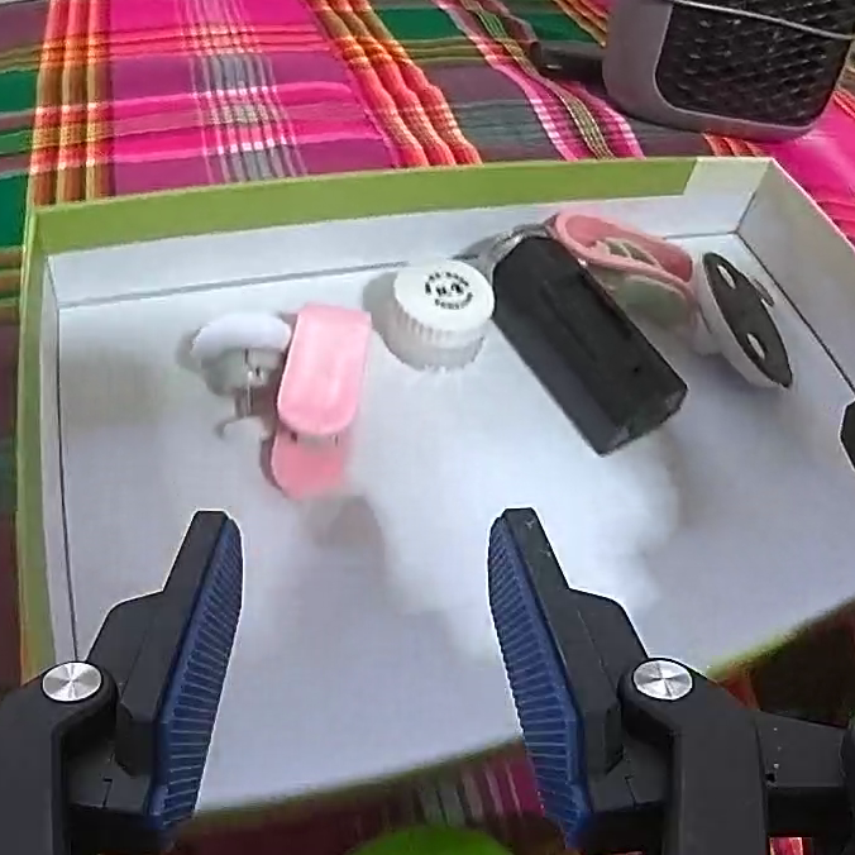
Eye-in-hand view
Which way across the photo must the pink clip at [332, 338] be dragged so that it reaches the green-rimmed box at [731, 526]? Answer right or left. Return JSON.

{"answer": "right"}

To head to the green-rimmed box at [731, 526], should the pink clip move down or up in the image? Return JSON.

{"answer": "down"}

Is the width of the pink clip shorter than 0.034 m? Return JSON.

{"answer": true}

